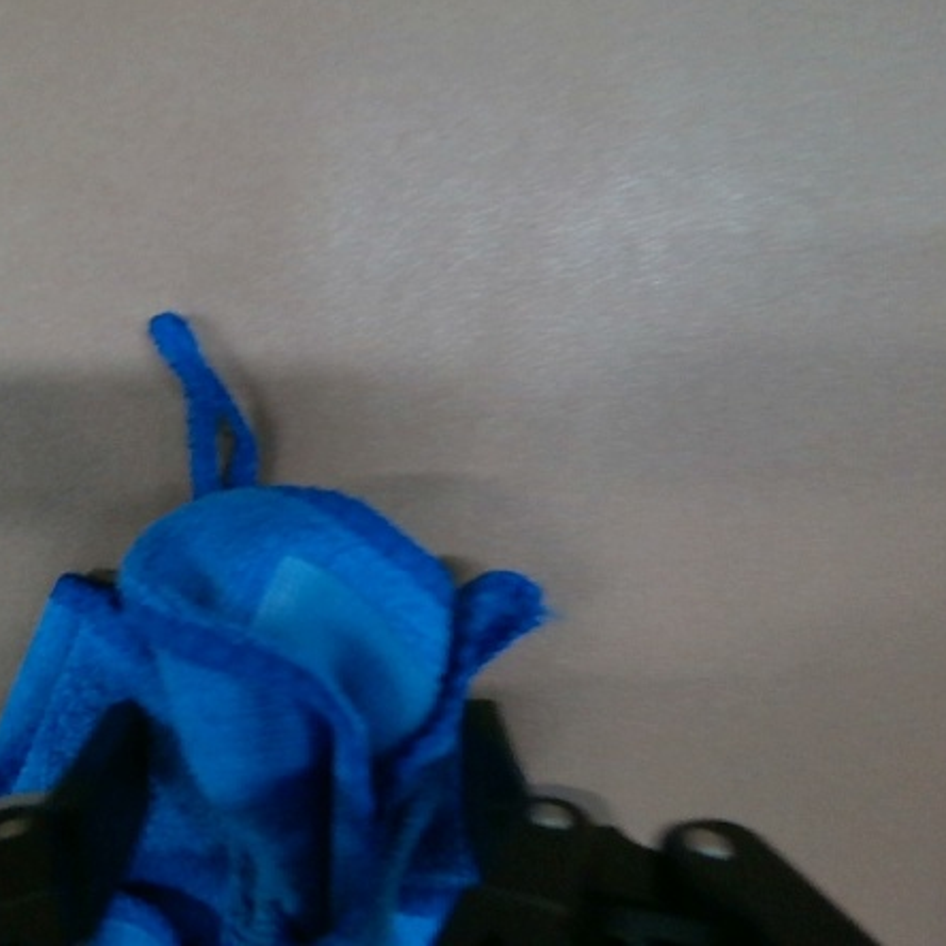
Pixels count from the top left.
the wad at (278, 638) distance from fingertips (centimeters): 4.4
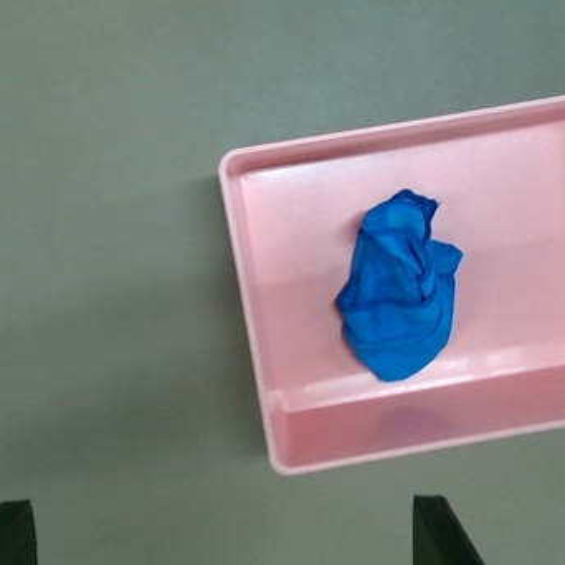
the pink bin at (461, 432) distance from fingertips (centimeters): 37.1
